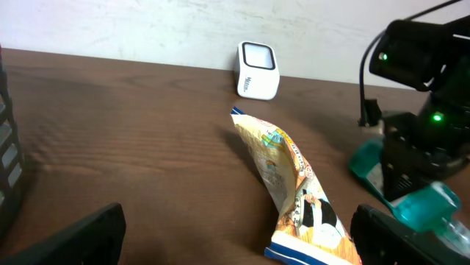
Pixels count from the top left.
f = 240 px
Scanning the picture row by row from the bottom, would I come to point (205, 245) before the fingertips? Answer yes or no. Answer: yes
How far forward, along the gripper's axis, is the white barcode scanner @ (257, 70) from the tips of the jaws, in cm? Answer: 42.7
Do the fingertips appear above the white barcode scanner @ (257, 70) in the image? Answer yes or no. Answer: no
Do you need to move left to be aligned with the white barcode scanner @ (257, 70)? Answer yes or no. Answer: no
